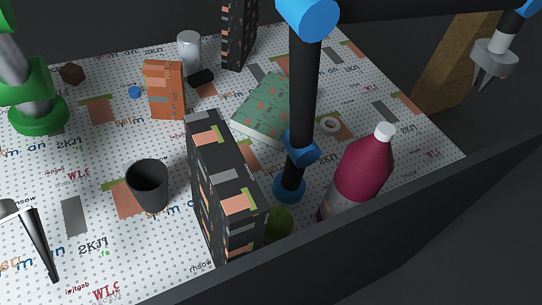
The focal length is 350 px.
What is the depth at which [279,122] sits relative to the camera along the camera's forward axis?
35.88 inches

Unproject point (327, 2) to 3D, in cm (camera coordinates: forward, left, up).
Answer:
(40.5, -6.5, 17.4)

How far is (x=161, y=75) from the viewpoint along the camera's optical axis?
2.630 feet

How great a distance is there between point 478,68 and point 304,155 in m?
0.51

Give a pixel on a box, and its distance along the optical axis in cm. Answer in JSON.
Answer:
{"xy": [223, 189], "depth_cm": 46.3}

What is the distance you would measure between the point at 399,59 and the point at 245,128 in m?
1.74

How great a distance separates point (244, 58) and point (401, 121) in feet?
1.66

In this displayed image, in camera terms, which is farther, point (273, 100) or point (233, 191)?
point (273, 100)

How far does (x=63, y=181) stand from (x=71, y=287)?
0.800ft

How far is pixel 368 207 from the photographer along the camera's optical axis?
1.786 feet

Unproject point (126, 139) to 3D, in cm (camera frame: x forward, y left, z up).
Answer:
(86.2, 35.5, 3.2)

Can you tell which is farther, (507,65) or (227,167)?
(507,65)

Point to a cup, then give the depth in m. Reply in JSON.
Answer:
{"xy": [147, 181], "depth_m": 0.749}

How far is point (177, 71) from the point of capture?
0.79 metres

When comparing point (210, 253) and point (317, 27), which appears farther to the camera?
point (210, 253)

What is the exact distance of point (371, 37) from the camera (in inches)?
94.45

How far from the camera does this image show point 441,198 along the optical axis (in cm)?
72.4

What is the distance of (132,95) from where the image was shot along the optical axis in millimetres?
937

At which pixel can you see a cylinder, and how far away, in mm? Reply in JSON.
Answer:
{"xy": [134, 92], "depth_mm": 936}

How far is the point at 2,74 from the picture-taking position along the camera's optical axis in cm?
69.8
